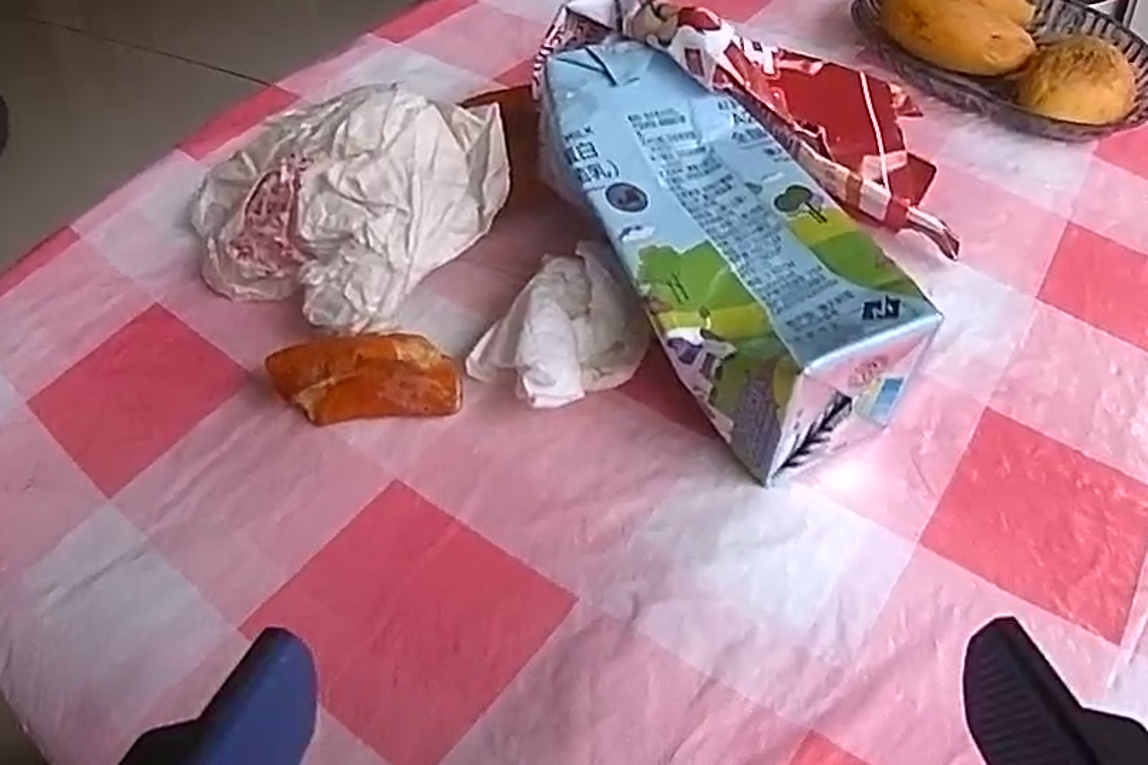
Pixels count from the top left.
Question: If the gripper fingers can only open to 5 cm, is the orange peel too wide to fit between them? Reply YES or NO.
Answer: NO

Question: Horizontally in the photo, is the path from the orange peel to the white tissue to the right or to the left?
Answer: right

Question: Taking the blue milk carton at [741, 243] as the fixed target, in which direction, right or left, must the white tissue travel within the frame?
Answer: right

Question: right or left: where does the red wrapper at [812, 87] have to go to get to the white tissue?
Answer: left

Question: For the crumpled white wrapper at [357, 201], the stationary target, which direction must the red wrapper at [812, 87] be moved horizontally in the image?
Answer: left

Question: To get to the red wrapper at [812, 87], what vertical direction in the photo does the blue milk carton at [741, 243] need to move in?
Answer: up

